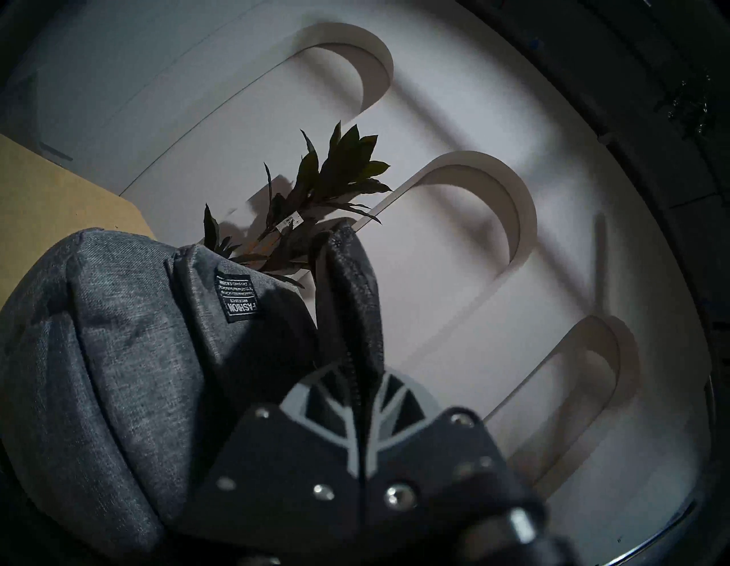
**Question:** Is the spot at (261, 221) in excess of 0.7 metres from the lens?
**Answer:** yep

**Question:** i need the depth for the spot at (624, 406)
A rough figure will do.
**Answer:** 1.5 metres

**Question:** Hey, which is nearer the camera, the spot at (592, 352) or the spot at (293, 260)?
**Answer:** the spot at (293, 260)

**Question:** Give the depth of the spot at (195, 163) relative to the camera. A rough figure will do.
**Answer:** 1.7 metres

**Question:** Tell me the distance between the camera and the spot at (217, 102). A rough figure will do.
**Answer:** 1.7 metres

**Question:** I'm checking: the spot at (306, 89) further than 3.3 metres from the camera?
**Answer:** nope

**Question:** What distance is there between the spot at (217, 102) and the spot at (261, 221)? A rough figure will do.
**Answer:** 1.0 metres

